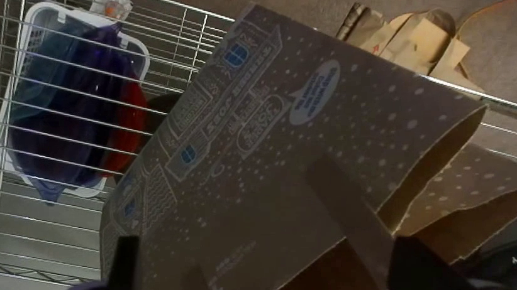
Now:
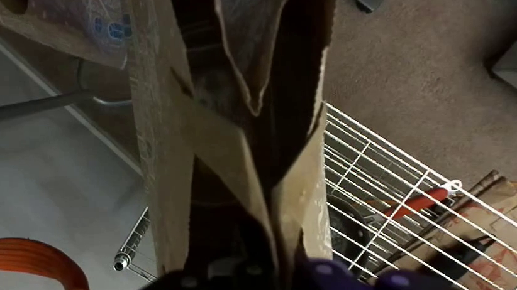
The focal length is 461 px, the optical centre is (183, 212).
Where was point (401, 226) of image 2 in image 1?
hidden
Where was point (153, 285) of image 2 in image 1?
on the gripper
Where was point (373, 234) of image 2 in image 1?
hidden
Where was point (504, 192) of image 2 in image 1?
[371, 25]
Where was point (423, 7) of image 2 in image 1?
out of view
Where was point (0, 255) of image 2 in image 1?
out of view
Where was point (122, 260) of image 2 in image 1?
out of view
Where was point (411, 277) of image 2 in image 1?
on the gripper
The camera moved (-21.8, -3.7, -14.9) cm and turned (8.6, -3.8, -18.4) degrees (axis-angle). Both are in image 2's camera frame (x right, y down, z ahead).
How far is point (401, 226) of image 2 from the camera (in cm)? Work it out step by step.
Same point in image 1: hidden, so can't triangulate
Depth by eye ≈ 99.7 cm
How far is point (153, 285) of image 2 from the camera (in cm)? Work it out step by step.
Same point in image 1: it moves with the camera, so can't triangulate
Depth by eye ≈ 12.1 cm
